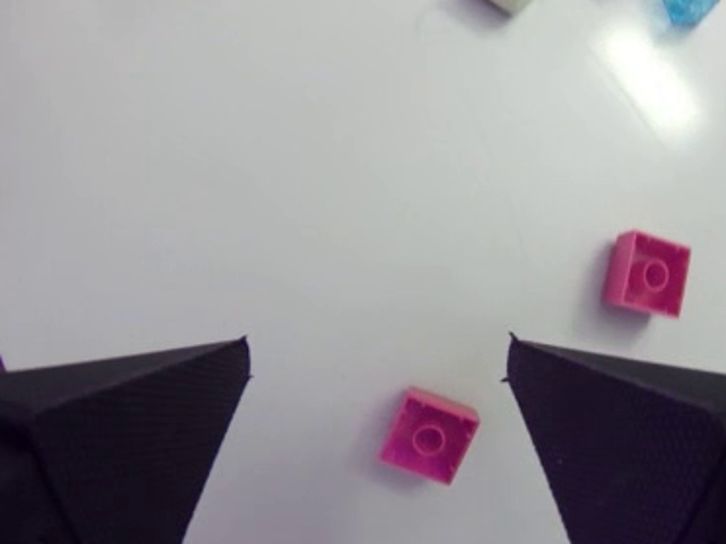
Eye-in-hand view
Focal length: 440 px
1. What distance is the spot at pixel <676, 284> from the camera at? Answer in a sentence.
The scene depth at the spot at pixel <676, 284> is 6.2 in.
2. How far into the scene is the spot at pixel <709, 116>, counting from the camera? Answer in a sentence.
The depth of the spot at pixel <709, 116> is 6.8 in.
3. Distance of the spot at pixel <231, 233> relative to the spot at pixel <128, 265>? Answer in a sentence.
The segment joining the spot at pixel <128, 265> and the spot at pixel <231, 233> has a length of 2.6 in.
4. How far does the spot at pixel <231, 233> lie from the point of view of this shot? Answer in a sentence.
From the viewpoint of this photo, the spot at pixel <231, 233> is 8.1 in away.
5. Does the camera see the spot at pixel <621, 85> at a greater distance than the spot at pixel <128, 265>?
No
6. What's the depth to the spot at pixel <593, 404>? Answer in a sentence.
The image puts the spot at pixel <593, 404> at a depth of 2.8 in.
